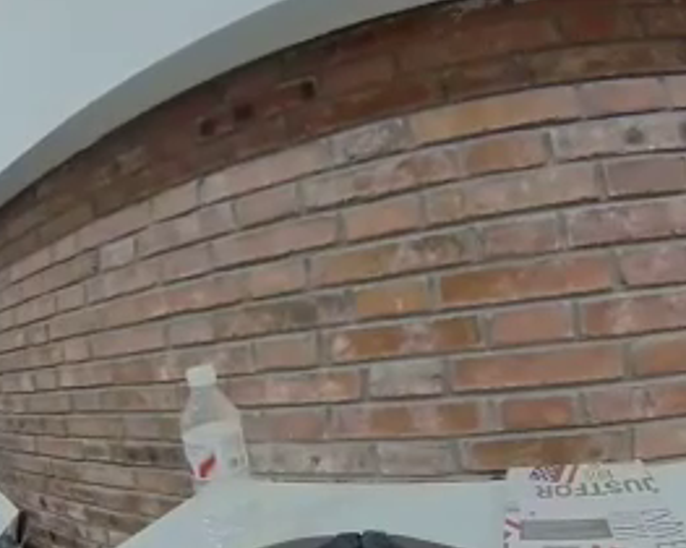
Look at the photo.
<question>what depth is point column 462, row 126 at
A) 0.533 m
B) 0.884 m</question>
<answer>A)</answer>
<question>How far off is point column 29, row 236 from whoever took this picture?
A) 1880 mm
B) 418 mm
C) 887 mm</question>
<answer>C)</answer>
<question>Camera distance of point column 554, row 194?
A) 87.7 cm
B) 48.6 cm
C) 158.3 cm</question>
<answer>B)</answer>
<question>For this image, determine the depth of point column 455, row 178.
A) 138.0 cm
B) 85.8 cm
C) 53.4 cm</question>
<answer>C)</answer>
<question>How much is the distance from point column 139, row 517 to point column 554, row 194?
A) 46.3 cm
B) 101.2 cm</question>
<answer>B)</answer>
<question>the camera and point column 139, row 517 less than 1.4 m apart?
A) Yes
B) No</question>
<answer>A)</answer>
